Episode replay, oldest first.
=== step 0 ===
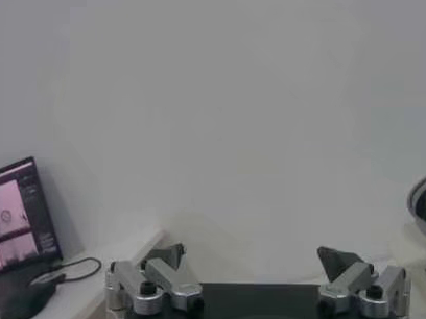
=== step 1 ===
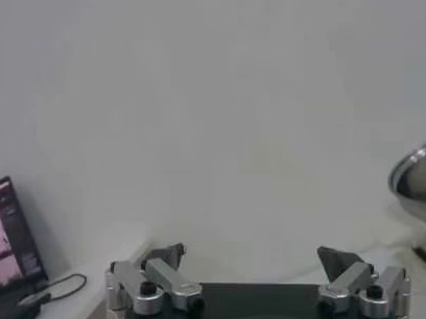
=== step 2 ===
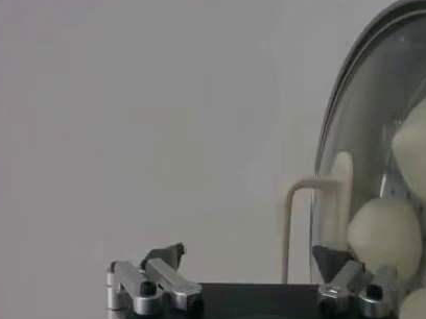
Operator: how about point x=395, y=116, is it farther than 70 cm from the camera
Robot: no
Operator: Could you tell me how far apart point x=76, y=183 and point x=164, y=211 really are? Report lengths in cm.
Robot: 15.0 cm
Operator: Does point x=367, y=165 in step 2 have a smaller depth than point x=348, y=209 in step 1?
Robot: yes
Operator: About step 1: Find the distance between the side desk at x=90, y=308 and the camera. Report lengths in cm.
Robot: 53.0 cm
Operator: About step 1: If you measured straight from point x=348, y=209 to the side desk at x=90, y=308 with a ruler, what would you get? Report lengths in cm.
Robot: 50.2 cm
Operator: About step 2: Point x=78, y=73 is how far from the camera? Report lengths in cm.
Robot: 56.8 cm
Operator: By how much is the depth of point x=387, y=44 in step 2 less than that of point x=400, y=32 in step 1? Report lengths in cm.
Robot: 36.4 cm
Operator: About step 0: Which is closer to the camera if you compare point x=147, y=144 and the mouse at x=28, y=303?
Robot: the mouse at x=28, y=303
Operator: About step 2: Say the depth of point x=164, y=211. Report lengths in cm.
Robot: 57.3 cm
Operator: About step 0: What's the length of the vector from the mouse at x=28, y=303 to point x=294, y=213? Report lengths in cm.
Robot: 50.2 cm
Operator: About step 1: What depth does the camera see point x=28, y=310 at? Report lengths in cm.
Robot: 56.7 cm
